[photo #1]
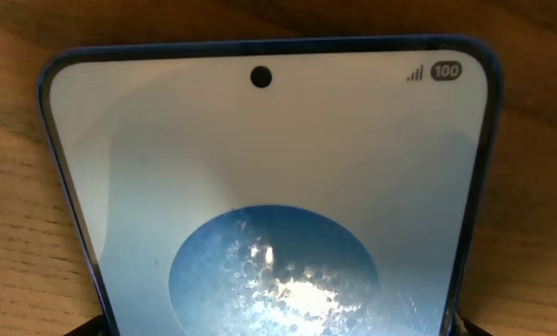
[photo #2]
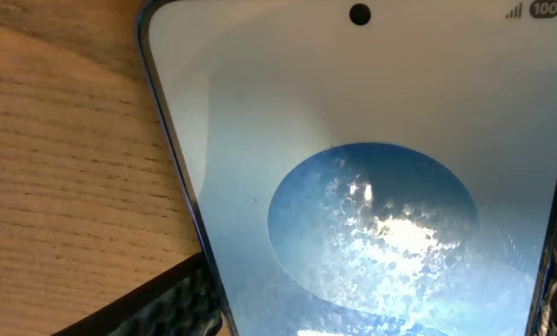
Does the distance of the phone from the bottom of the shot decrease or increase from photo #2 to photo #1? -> decrease
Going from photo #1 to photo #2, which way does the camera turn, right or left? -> left
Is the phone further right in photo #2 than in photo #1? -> yes
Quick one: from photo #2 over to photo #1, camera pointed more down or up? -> up
